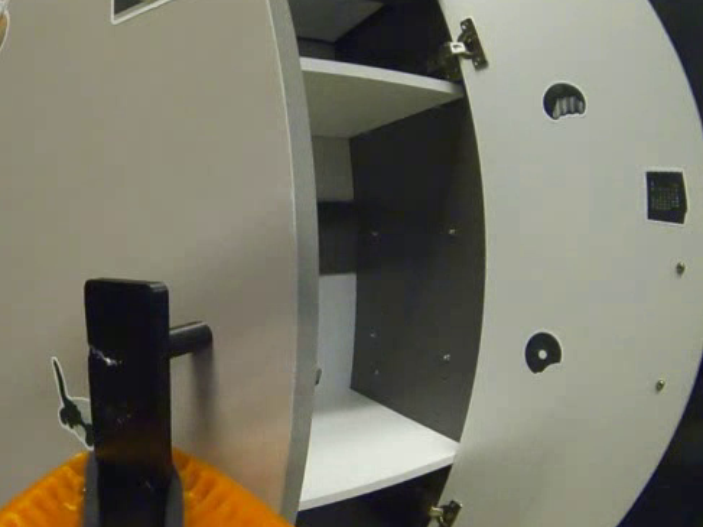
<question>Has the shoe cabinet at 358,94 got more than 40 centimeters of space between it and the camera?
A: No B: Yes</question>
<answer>B</answer>
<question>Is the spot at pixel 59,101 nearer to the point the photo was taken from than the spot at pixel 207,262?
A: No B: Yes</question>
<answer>A</answer>
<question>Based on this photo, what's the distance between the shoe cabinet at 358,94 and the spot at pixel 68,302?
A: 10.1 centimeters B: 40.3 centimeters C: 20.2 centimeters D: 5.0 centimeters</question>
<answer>B</answer>
